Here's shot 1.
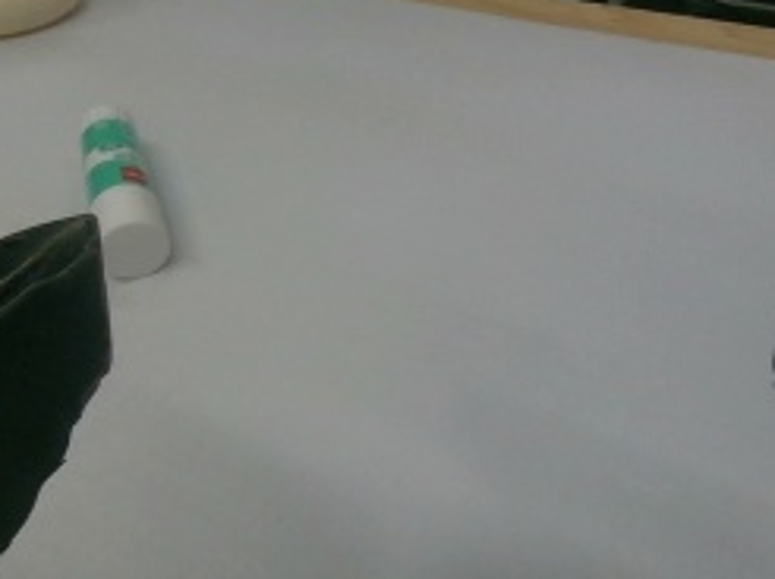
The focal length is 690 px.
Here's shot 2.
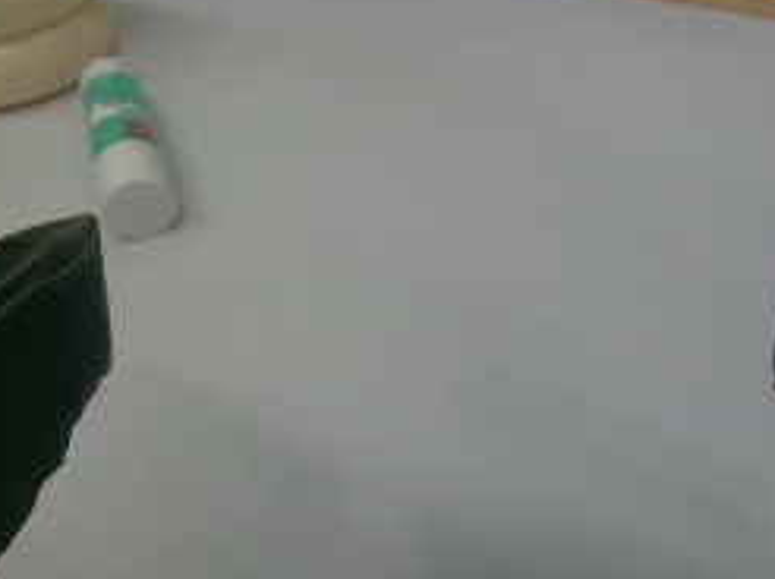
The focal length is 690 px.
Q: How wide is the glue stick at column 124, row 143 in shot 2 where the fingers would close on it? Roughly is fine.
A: about 22mm
